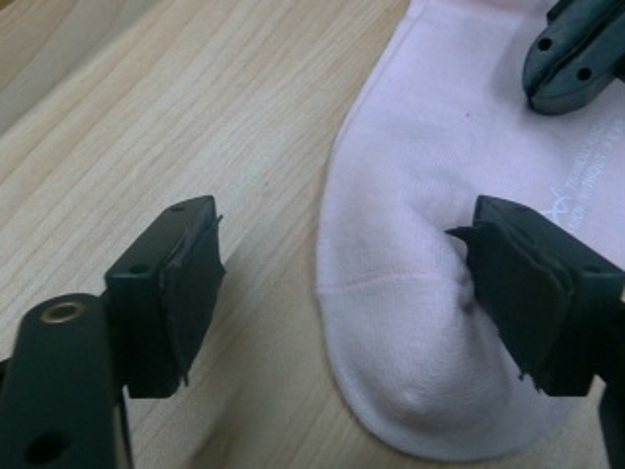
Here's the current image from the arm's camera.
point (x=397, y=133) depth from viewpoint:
10.7 centimeters
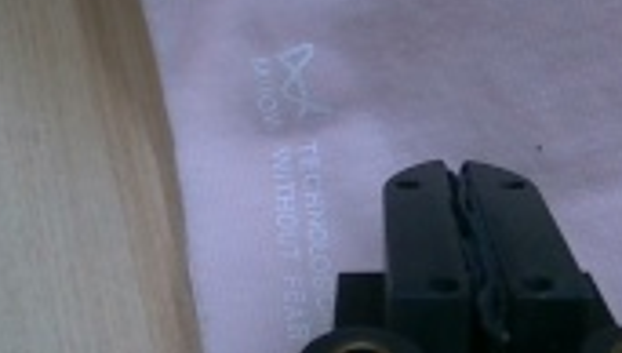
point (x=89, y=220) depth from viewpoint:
12.0 centimeters
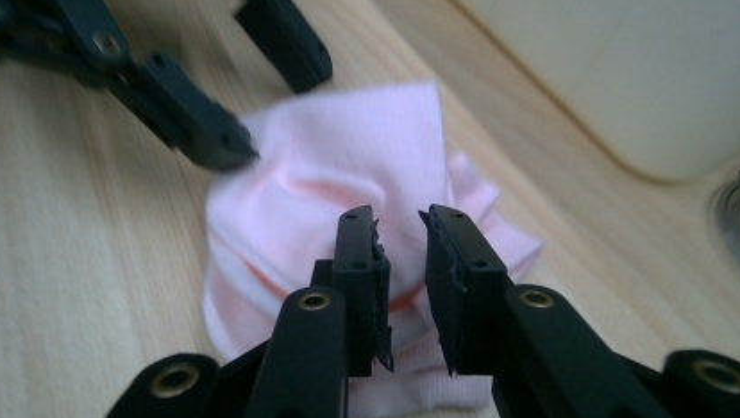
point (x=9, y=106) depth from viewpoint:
14.6 centimeters
